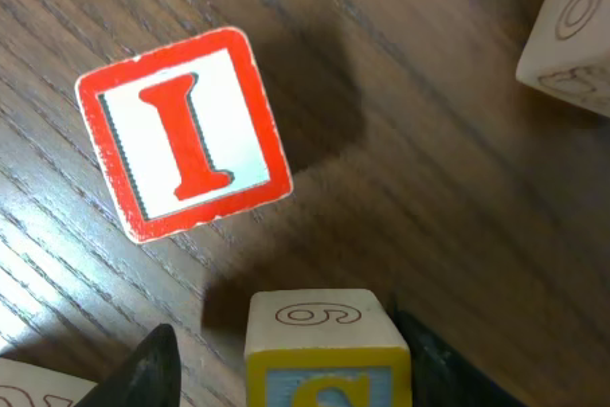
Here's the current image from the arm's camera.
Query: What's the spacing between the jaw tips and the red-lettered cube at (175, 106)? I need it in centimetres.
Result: The red-lettered cube at (175, 106) is 5.7 cm away.
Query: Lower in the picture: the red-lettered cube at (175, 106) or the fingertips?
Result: In the picture, the fingertips appear lower than the red-lettered cube at (175, 106).
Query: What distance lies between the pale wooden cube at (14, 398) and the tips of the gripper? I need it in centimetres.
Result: 5.8 cm.
